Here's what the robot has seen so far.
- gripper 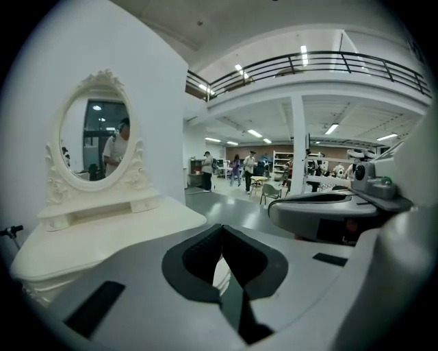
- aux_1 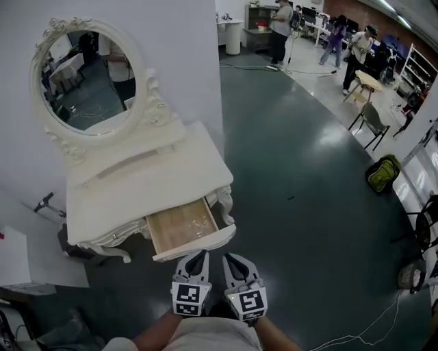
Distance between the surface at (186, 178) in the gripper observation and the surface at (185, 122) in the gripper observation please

220 cm

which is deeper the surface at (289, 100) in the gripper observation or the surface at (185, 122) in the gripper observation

the surface at (185, 122) in the gripper observation

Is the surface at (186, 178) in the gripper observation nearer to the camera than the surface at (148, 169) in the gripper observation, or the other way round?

the surface at (148, 169) in the gripper observation

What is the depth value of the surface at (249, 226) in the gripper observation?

159 cm

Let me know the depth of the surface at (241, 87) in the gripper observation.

211 cm

